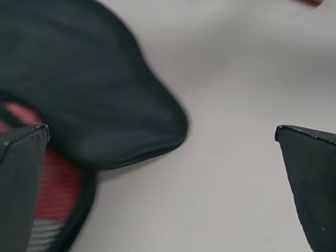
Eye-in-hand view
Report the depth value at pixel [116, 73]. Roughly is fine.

approx. 316 mm

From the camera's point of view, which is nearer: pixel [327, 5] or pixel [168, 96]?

pixel [168, 96]

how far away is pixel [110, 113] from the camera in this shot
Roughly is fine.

approx. 281 mm

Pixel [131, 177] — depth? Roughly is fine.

approx. 256 mm

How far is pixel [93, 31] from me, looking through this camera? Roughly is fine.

approx. 350 mm

